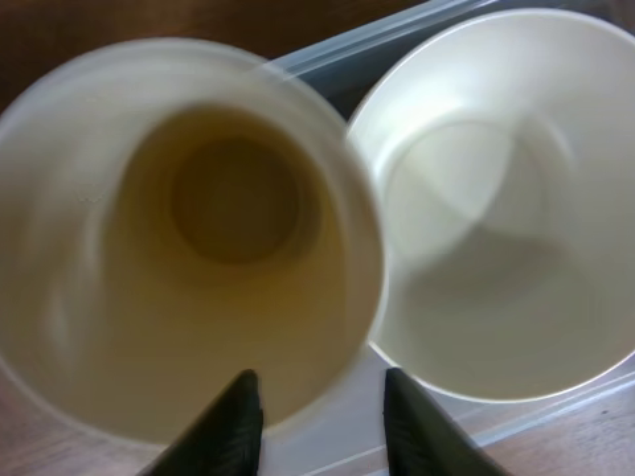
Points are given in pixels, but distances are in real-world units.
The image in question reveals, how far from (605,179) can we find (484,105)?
0.074 m

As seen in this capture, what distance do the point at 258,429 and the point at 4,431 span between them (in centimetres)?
28.9

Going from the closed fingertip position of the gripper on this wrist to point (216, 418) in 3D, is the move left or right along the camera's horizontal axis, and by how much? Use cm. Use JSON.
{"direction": "left", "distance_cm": 1.8}

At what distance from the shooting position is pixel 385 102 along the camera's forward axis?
19.2cm

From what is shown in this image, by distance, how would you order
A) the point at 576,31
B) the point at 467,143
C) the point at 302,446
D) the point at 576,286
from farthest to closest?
the point at 302,446
the point at 467,143
the point at 576,286
the point at 576,31

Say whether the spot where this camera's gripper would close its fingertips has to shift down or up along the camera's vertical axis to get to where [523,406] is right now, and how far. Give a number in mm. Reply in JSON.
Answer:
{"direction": "down", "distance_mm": 89}

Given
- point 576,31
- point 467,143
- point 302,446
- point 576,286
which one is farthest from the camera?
point 302,446

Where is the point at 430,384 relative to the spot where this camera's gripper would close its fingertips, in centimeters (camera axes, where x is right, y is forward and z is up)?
(4.9, 9.1, -3.0)

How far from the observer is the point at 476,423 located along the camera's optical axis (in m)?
0.308

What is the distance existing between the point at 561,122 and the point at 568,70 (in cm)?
3.5

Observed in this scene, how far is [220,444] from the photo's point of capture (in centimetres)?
6.3

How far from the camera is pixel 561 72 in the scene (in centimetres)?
20.2

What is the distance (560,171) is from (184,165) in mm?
211

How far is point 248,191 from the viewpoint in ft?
0.817

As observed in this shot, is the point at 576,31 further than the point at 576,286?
No

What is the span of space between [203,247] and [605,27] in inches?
8.68

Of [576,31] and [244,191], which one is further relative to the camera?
[244,191]

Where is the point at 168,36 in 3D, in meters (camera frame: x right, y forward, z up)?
(-0.084, 0.243, 0.114)

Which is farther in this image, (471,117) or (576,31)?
(471,117)

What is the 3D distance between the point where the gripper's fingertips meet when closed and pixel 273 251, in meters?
0.164

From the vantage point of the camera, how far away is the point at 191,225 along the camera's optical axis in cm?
24.8

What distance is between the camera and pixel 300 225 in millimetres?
247

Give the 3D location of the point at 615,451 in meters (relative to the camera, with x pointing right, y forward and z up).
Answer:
(0.230, 0.322, -0.165)

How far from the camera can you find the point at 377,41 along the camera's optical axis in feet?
0.812

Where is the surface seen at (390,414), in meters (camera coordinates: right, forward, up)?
(0.014, 0.083, -0.035)

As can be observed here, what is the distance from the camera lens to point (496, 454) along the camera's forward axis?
314mm

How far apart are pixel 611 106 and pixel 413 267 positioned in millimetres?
128
